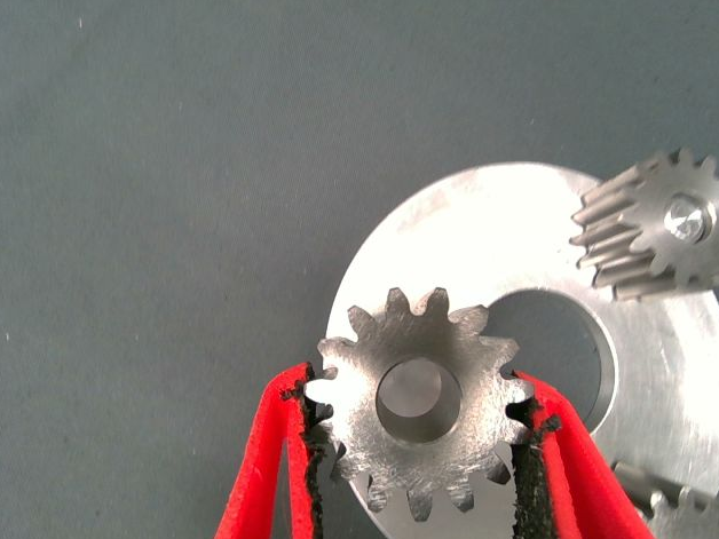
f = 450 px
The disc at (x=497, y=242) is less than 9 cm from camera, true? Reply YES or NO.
NO

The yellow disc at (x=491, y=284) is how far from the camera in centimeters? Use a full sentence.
I can't find the yellow disc in this picture.

